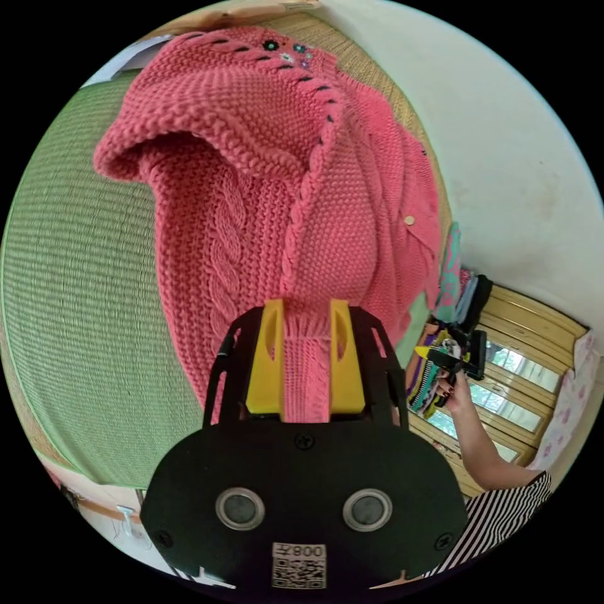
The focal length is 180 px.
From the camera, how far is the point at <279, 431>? It's roughly 2 inches from the lens.
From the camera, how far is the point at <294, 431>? It's roughly 2 inches from the lens.
